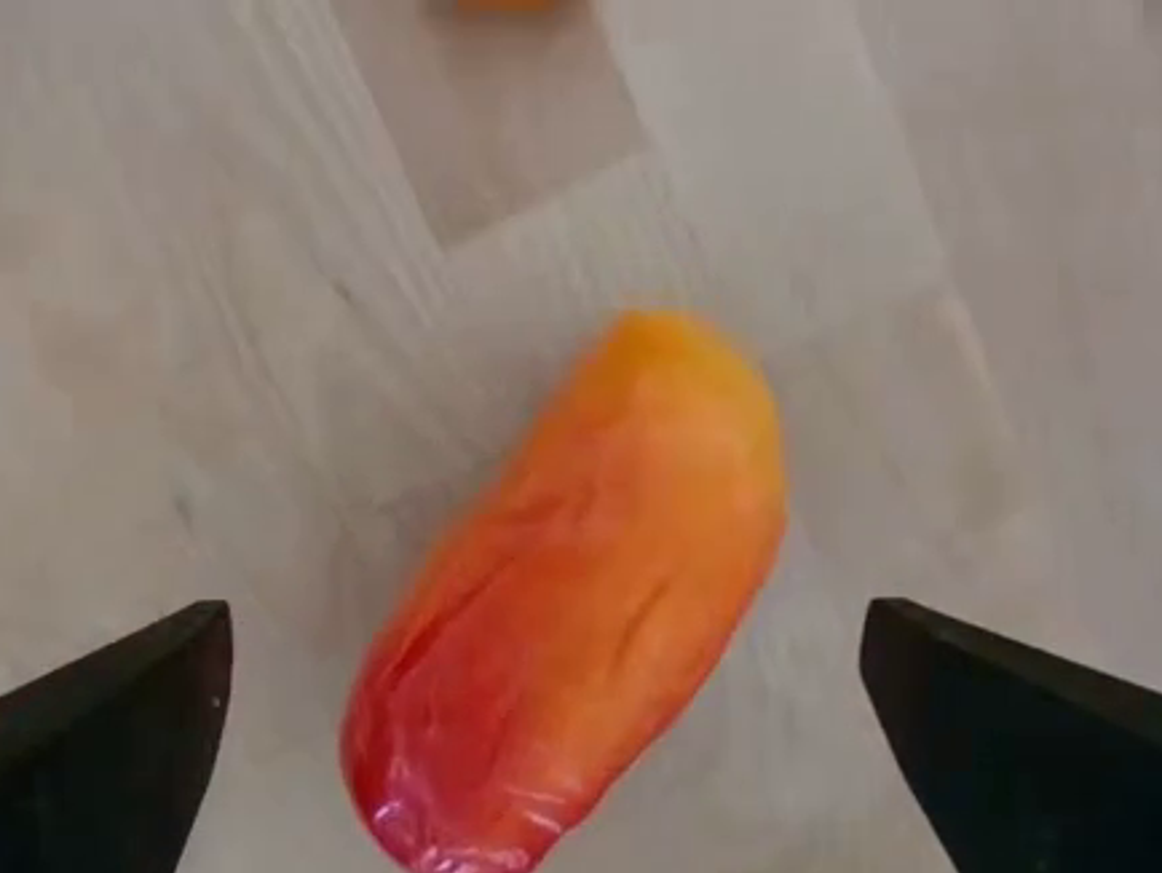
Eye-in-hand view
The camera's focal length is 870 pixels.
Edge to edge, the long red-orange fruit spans fifty-one millimetres.
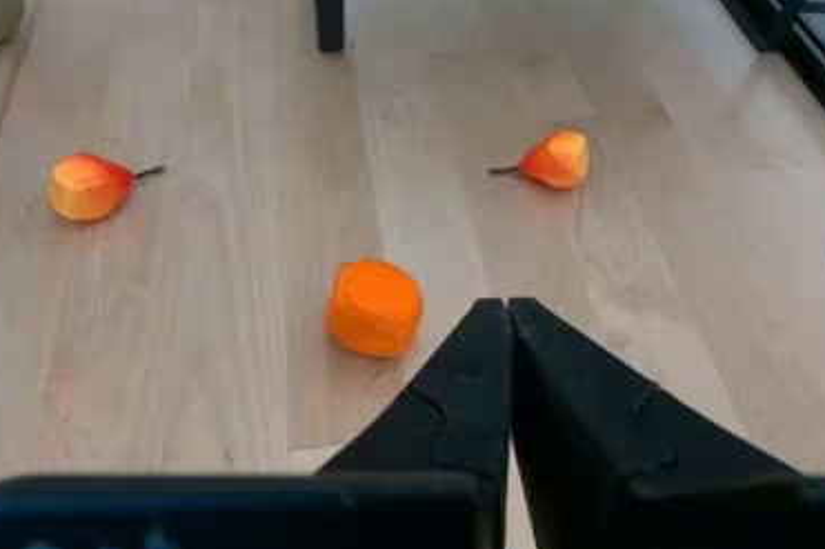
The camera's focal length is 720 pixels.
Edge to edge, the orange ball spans thirty-seven millimetres.
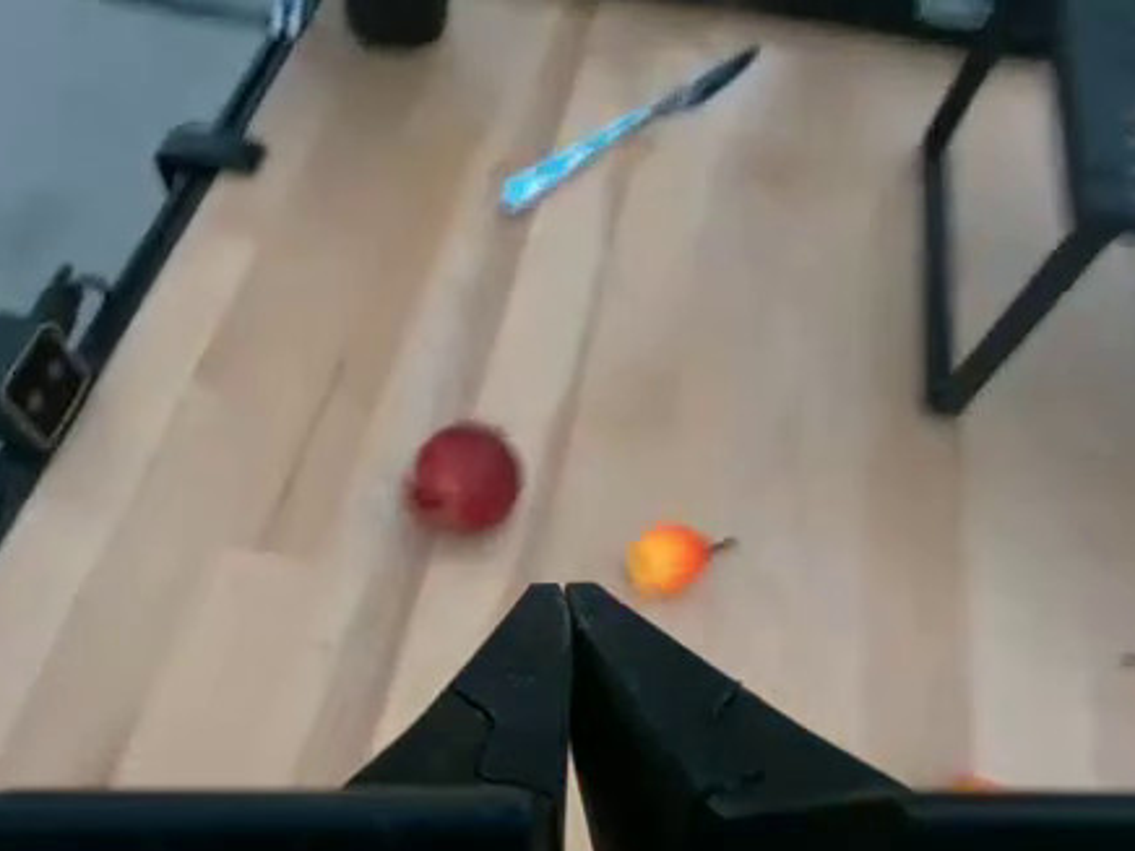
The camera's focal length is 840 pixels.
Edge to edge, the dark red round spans forty-six millimetres.
